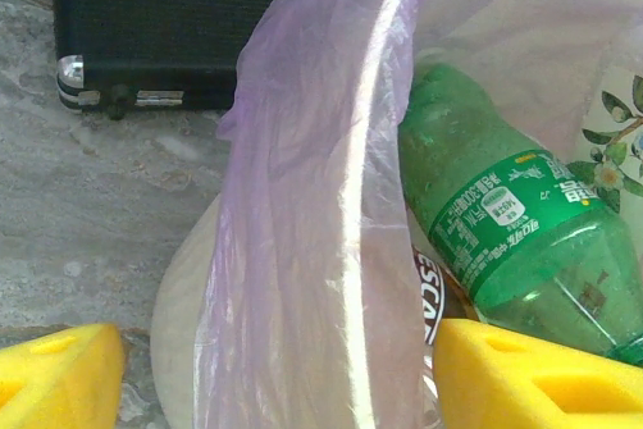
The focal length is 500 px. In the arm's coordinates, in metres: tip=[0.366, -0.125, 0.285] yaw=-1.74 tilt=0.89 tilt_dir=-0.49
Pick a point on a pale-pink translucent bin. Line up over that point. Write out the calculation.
Pale-pink translucent bin: at (301, 186)
Spot straight below the gripper: (275, 349)
Gap right in the image ~ -0.005 m (measured in the arm's xy plane; from this camera angle, the point appears right of the landing spot)
Gap up in the image ~ 0.023 m
Image right, in the arm's axes = (cos(yaw), sin(yaw)) = (cos(-1.74), sin(-1.74)) = (-0.168, -0.986)
Image up, in the arm's axes = (-sin(yaw), cos(yaw)) = (0.986, -0.168)
Move = gap right * image right + gap up * image up = -0.005 * (-0.168, -0.986) + 0.023 * (0.986, -0.168) = (0.024, 0.001) m
Goal = tip + move = (0.366, -0.125) + (0.024, 0.001) = (0.390, -0.124) m
Distance to move = sqrt(0.024**2 + 0.001**2) = 0.024 m
Already lined up (within 0.02 m)? 0.024 >= 0.02, so no
